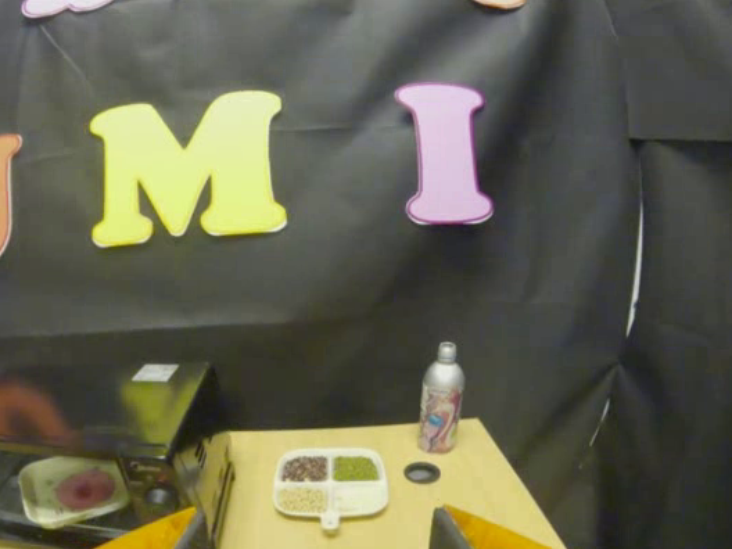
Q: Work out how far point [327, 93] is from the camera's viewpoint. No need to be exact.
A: The depth of point [327, 93] is 735 mm.
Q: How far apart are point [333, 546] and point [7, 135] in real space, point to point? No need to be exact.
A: Point [7, 135] lies at a distance from point [333, 546] of about 987 mm.
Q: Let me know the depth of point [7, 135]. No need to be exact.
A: Point [7, 135] sits 613 mm from the camera.
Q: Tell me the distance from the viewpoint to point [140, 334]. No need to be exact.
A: From the viewpoint of this photo, point [140, 334] is 722 mm away.
